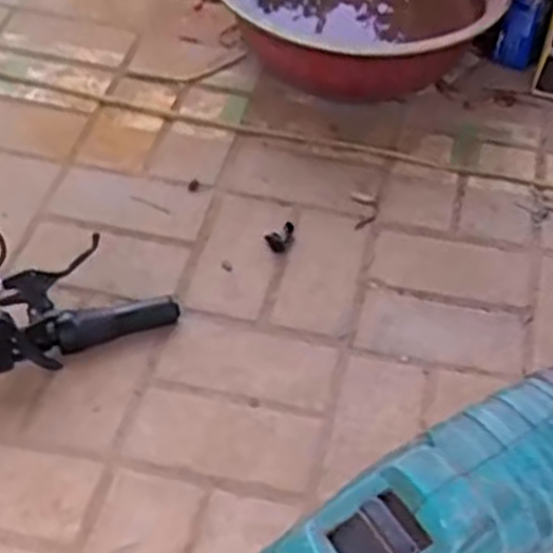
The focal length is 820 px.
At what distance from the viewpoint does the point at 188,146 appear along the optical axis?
3.610ft

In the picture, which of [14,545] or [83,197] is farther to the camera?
[83,197]

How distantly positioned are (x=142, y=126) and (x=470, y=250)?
1.515 ft

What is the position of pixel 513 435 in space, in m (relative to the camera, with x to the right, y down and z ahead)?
(0.059, 0.039, 0.196)

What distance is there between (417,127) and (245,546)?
2.053ft

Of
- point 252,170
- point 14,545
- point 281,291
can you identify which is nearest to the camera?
point 14,545

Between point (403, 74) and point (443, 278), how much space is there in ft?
1.00

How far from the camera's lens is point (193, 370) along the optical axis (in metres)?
0.88

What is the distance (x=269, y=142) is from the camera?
1105mm

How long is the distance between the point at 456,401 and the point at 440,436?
2.200ft

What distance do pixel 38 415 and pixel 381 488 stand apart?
2.299 ft

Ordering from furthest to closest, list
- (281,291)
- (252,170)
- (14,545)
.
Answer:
1. (252,170)
2. (281,291)
3. (14,545)

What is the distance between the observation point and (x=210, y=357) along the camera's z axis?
0.89 meters

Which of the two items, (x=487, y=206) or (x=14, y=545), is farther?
(x=487, y=206)

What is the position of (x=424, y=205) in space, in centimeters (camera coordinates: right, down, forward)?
(18.5, -8.6, 103.0)

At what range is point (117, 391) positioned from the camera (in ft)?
2.83

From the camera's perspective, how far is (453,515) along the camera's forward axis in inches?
7.26

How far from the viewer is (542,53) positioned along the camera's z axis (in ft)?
3.78

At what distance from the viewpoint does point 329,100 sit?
114.5 centimetres

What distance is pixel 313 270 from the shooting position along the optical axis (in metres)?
0.96

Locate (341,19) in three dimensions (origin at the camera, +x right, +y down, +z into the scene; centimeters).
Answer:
(13.1, -49.7, 169.7)

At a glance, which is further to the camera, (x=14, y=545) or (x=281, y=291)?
(x=281, y=291)

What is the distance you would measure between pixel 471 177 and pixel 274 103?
28.2 cm
